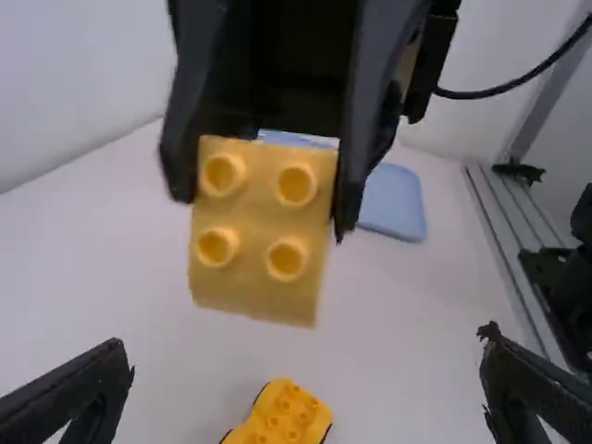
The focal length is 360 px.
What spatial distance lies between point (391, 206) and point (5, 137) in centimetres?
56.0

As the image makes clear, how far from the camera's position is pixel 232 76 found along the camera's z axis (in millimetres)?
105

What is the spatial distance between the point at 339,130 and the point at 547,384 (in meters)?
0.11

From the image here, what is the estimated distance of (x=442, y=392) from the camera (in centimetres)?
34.9

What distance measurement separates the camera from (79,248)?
1.311 feet

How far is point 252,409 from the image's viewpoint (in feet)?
0.90

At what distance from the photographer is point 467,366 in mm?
382

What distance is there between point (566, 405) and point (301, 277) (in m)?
0.05

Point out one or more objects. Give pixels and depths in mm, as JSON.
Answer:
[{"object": "yellow studded plastic block", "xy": [260, 242], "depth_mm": 76}]

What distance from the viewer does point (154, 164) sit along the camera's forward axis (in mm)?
590

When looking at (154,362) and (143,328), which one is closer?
(154,362)

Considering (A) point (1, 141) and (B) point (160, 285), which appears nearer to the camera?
(B) point (160, 285)

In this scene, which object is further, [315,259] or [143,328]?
[143,328]

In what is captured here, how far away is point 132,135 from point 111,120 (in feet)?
0.14

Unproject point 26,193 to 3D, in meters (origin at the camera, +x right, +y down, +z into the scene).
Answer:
(-0.356, -0.041, 0.459)

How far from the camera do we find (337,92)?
135 millimetres

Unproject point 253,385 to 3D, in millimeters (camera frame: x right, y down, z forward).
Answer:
(-44, 139, 313)

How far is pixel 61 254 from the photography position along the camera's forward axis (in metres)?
0.39
